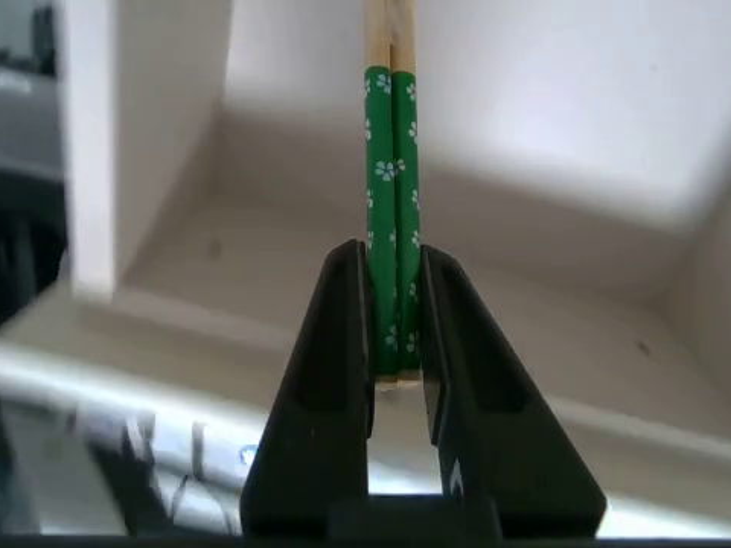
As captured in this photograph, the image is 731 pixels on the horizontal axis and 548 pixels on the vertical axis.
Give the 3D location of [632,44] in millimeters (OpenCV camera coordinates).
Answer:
(150, -128, 280)

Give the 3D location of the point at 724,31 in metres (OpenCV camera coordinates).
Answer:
(0.194, -0.132, 0.272)

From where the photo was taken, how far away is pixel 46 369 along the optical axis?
0.212 metres

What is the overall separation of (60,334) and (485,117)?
0.262m

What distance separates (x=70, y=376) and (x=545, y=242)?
0.979ft

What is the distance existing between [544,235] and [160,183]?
25.1cm

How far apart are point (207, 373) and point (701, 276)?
0.309 m

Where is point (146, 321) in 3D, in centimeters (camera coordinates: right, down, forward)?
(-10.8, 2.4, 24.3)

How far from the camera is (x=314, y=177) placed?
33.1cm

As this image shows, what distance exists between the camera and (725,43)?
27.5 centimetres

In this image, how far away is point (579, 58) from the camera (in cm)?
28.6

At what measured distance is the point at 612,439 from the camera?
250mm

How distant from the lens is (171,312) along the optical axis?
0.811 feet

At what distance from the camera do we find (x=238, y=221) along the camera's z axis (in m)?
0.319

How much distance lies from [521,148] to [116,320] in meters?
0.256

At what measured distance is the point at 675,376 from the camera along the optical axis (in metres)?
0.297

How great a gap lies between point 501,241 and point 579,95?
0.105 metres

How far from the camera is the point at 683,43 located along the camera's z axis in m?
0.277
